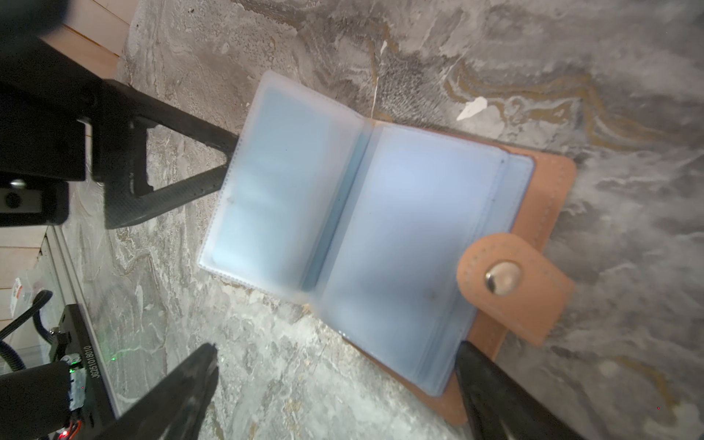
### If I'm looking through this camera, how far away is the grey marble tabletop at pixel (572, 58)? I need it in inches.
3.8

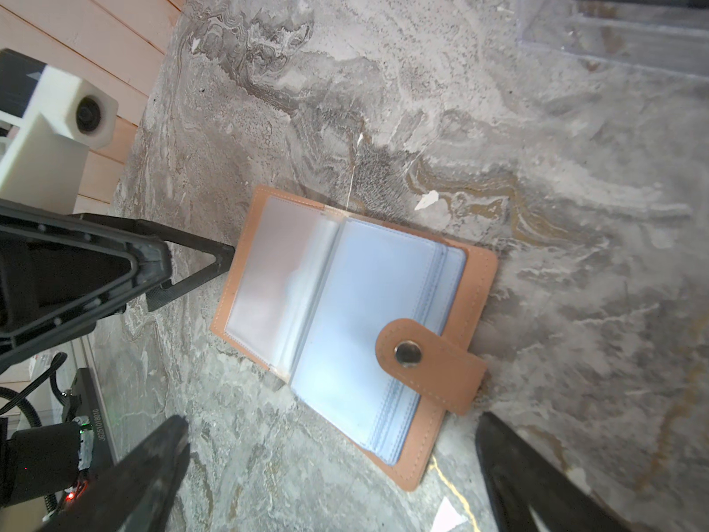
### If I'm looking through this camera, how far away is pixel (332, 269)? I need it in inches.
6.4

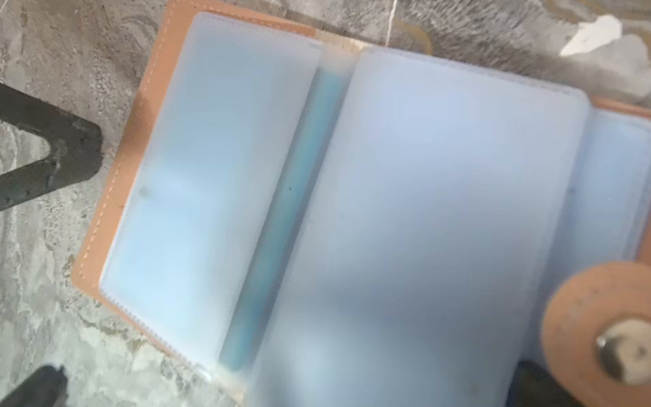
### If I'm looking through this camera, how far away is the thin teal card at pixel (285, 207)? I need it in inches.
4.9

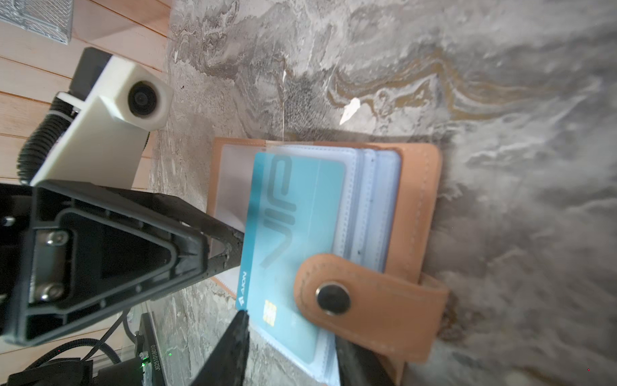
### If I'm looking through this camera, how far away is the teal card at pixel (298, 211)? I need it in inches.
4.0

